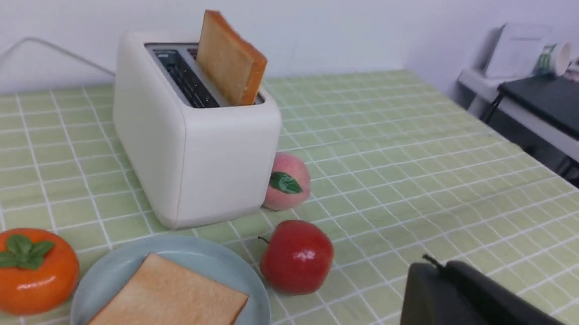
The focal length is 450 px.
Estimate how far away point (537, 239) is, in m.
0.71
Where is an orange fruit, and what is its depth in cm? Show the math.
Location: (25, 270)
Edge pixels: (26, 228), (26, 315)
Span in pixels = 315 - 228 = 87 px
Actual span: about 7.8 cm
Depth = focal length * actual span / span in pixels = 450 * 7.8 / 87 = 40.3 cm
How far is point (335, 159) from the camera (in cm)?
76.1
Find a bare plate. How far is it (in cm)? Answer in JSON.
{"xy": [195, 253], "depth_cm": 51.0}
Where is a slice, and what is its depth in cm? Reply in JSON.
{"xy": [171, 313], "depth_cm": 42.9}
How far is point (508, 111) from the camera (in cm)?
124.0
